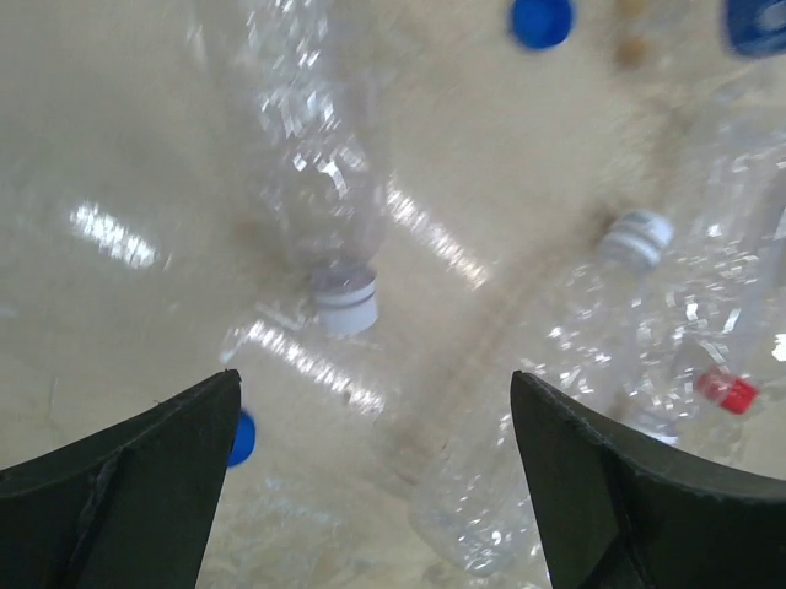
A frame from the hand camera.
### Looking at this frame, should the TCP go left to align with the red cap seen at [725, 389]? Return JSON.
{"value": false}

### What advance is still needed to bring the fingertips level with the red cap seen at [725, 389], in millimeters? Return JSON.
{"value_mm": 76}

